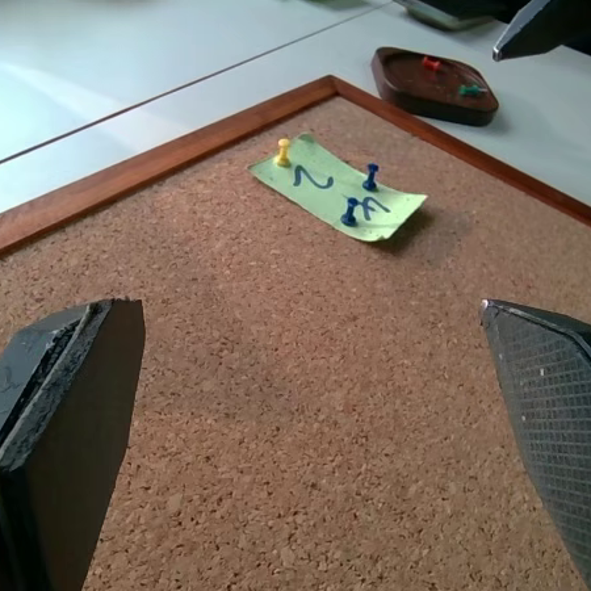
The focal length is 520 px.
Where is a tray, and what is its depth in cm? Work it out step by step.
Location: (434, 86)
Opposite edges: (373, 74), (498, 101)
Apparent size = sqrt((498 - 373)**2 + (101 - 74)**2) = 128 px
Physical size ~ 9.8 cm
Depth = focal length * physical size / apparent size = 520 * 9.8 / 128 = 39.8 cm
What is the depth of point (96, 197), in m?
0.219
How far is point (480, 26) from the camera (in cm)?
57.6
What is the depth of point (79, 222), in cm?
21.0
